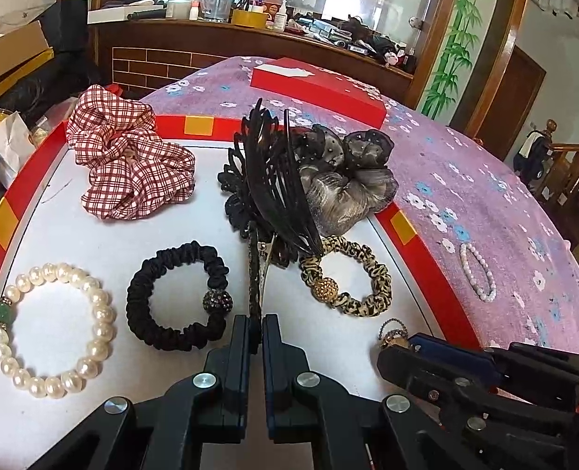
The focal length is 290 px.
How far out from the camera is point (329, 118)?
41.3cm

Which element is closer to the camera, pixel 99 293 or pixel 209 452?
pixel 209 452

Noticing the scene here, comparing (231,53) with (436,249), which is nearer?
(436,249)

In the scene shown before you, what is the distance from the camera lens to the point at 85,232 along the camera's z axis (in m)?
0.14

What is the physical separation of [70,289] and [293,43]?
869 mm

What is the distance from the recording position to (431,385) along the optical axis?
0.322ft

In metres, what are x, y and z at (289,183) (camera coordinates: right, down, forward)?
(0.000, -0.030, 0.165)

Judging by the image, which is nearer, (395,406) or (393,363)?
(395,406)

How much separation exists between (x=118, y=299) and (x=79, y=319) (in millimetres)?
23

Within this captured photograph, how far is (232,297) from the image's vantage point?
14.0 centimetres

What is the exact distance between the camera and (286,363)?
8.7 centimetres

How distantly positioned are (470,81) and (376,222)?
103.3 cm

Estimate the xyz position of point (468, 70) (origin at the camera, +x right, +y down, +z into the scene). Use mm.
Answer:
(694, -618, 798)

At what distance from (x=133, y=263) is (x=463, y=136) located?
875mm

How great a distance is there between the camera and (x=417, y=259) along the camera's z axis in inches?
7.50

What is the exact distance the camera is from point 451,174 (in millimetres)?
411

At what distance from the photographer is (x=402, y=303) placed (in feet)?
0.57

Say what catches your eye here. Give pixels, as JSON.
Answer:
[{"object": "black hair clip", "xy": [258, 263]}]
